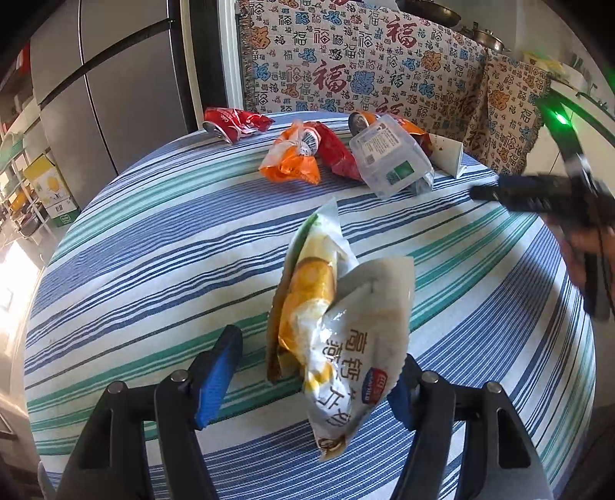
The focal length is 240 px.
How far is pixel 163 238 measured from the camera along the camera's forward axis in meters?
0.17

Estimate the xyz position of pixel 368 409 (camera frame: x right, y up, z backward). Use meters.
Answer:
(0.023, -0.052, -0.070)

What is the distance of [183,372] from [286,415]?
0.06 metres

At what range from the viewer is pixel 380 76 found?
0.62m

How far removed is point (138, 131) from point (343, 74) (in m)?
0.82

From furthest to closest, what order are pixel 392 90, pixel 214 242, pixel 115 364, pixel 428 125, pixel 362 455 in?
pixel 428 125 → pixel 392 90 → pixel 214 242 → pixel 115 364 → pixel 362 455

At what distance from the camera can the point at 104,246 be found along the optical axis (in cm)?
16.5

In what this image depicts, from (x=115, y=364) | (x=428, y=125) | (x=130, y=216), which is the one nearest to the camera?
(x=115, y=364)

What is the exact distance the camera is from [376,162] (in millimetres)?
180

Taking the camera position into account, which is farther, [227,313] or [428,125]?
[428,125]

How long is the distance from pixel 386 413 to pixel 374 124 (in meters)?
0.26

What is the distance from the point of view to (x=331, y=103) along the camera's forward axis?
0.72 meters

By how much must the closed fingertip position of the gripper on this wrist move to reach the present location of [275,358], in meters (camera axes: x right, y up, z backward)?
(-0.013, -0.008, 0.029)

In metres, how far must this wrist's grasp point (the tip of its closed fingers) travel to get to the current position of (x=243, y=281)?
0.05

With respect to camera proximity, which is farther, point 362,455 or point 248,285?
point 248,285

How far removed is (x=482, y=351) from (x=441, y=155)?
238 mm

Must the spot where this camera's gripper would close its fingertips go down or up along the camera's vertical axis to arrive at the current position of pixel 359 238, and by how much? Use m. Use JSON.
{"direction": "up", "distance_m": 0.054}

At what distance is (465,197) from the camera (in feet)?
0.72

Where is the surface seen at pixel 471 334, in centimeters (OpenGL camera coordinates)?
(11.0, -4.6, -12.1)

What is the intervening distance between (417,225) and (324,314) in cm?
14.4

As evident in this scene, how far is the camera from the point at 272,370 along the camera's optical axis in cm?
10.5

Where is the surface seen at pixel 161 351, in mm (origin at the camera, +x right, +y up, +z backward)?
(-84, -52, -115)

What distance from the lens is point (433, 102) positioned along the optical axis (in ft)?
2.22

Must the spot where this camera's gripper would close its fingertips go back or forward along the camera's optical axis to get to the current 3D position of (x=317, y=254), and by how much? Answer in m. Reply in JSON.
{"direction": "back", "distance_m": 0.040}

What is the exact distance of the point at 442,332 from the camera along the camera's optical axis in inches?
4.85

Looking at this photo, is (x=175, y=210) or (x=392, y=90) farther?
(x=392, y=90)

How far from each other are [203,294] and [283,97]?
83.0 cm
